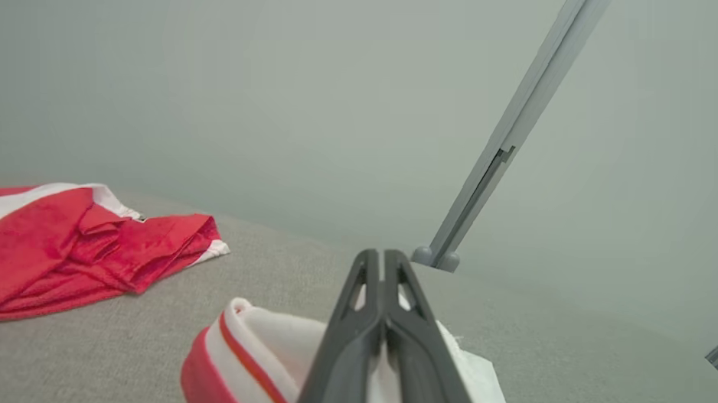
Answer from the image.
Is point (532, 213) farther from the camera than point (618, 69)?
yes
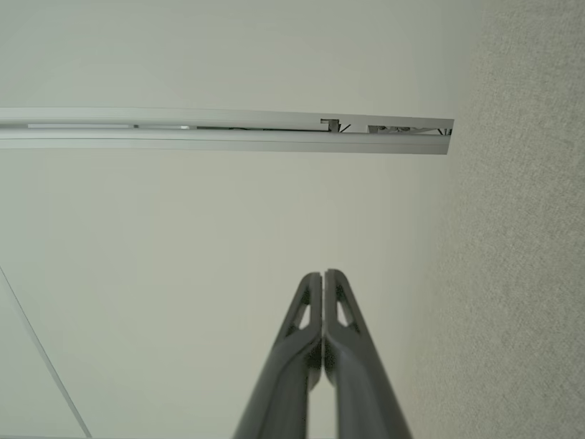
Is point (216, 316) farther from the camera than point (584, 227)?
yes
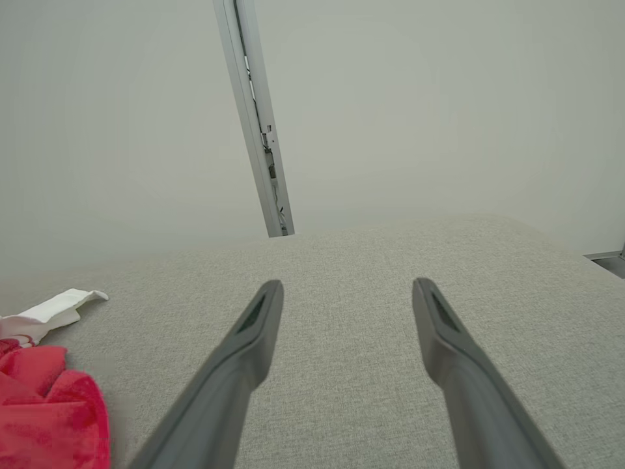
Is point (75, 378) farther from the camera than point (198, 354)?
no
